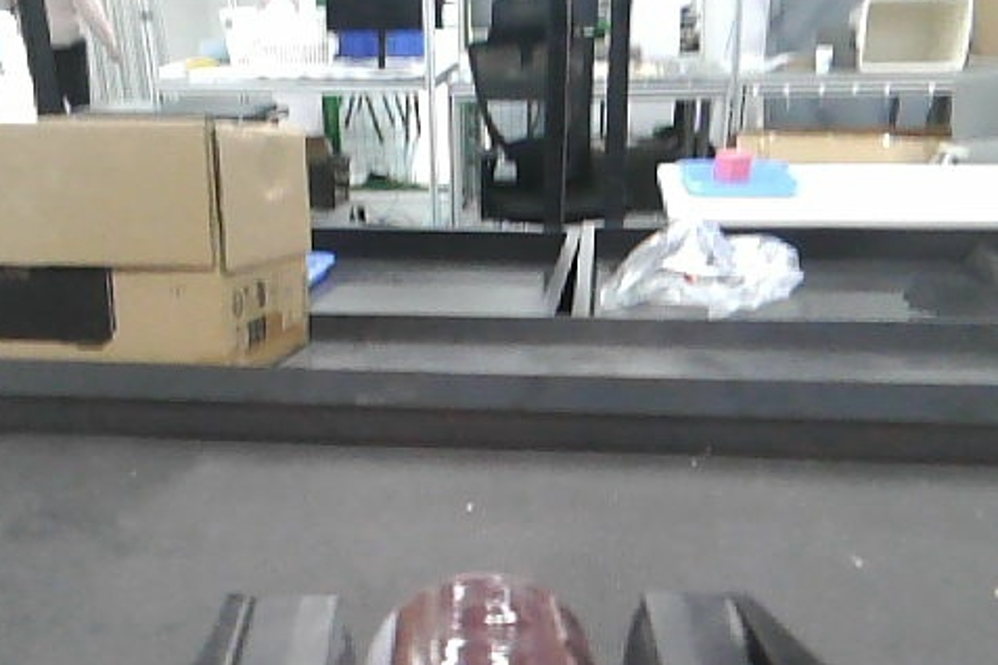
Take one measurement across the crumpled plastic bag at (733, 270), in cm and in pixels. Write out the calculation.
Real size ≈ 28.0 cm
Endpoints: (619, 264), (801, 274)
Size in pixels = √((801 - 619)² + (274 - 264)²) = 182 px
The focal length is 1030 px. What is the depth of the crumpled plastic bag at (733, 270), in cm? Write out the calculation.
Depth = focal length × real size / size in pixels = 1030 × 28.0 / 182 = 158.5 cm
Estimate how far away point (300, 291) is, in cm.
113.3
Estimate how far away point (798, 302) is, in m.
1.593
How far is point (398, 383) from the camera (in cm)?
93.7
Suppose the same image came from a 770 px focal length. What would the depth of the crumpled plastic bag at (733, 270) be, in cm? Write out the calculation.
Depth = focal length × real size / size in pixels = 770 × 28.0 / 182 = 118.5 cm
